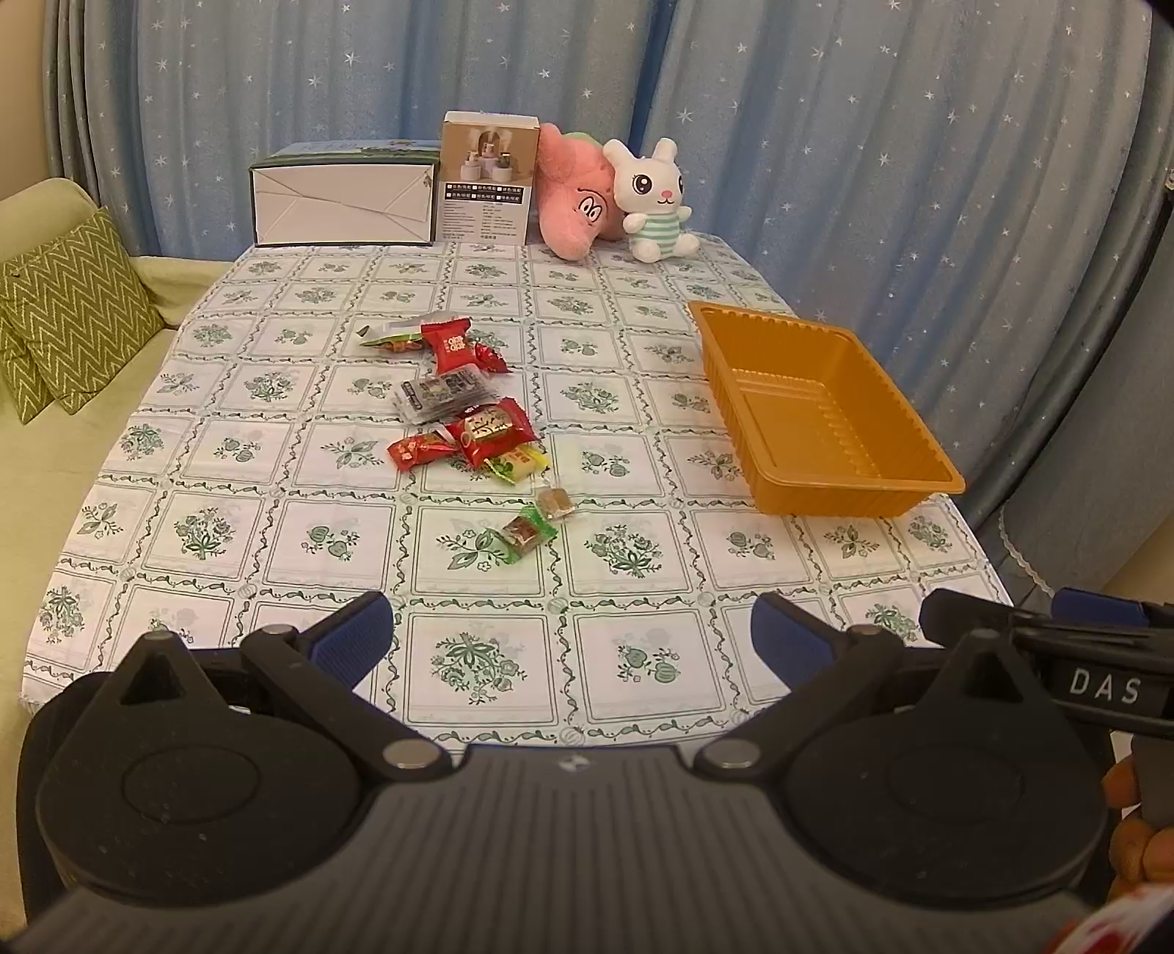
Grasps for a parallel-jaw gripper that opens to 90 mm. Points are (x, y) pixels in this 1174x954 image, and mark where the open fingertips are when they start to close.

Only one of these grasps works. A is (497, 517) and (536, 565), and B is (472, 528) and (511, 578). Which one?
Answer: A

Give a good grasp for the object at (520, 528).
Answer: [[502, 511], [542, 559]]

